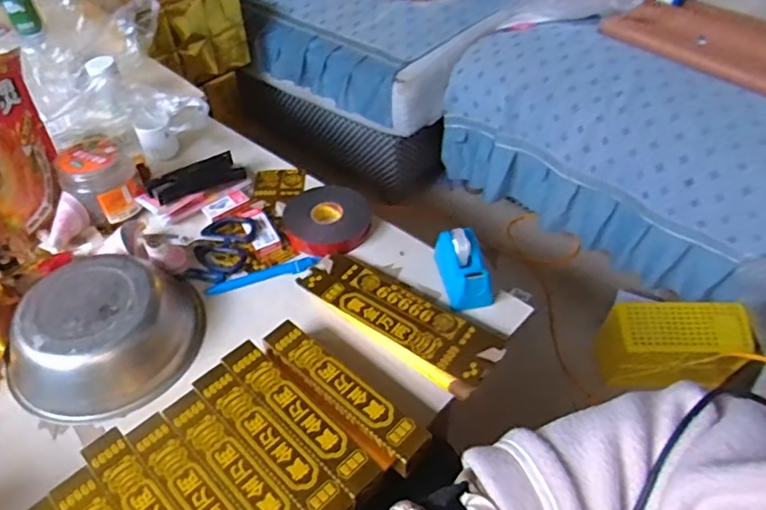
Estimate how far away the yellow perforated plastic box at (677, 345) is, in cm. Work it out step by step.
Edge pixels: (595, 345), (757, 345)
True span ≈ 34.3 cm
Span in pixels = 757 - 595 = 162 px
Focal length ≈ 550 px
Distance from the camera = focal length · true span / span in pixels = 550 · 34.3 / 162 = 116.5 cm
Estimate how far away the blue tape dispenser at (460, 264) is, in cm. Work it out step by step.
Edge pixels: (450, 229), (475, 309)
True span ≈ 11.4 cm
Span in pixels = √((475 - 450)² + (309 - 229)²) = 84 px
Distance from the camera = focal length · true span / span in pixels = 550 · 11.4 / 84 = 74.6 cm
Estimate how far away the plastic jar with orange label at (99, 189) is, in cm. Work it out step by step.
Edge pixels: (73, 145), (134, 217)
True span ≈ 14.6 cm
Span in pixels = √((134 - 73)² + (217 - 145)²) = 94 px
Distance from the camera = focal length · true span / span in pixels = 550 · 14.6 / 94 = 85.4 cm
